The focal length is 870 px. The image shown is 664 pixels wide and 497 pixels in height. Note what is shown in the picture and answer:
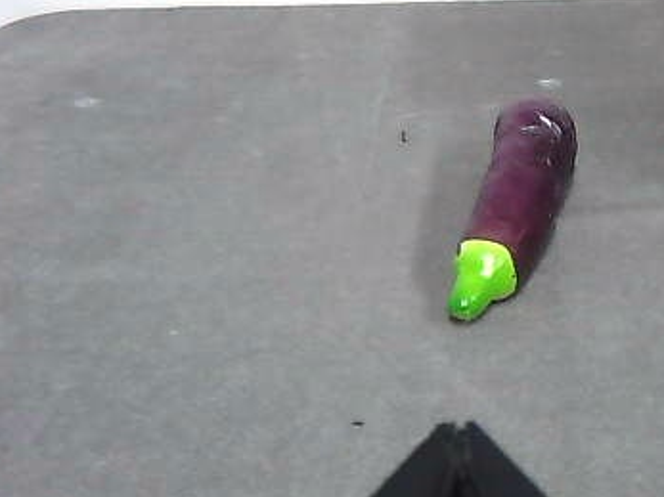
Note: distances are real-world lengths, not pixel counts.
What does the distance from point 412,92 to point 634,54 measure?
0.548 feet

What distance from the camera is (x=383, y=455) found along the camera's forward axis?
29.5 centimetres

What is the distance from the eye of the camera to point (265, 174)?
49.3 centimetres

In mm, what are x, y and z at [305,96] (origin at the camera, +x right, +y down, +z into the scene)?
(-17, -101, 590)

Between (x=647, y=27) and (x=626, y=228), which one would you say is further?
(x=647, y=27)

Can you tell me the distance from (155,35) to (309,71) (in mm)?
163

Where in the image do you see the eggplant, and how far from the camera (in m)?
[517, 197], 0.378 m

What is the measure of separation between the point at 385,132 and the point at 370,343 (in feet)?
0.688

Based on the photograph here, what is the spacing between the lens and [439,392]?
1.045 feet

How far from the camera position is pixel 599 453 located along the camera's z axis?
0.281 metres

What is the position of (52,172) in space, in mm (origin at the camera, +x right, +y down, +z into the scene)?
(-156, -42, 522)

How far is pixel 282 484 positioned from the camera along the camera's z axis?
0.290 meters

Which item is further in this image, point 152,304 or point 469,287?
point 152,304

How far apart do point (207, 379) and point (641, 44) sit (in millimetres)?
436

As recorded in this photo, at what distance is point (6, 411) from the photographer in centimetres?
34.2

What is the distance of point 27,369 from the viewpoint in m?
0.363

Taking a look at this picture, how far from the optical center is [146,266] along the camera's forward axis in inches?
16.59

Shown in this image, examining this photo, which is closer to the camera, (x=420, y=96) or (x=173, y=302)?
(x=173, y=302)
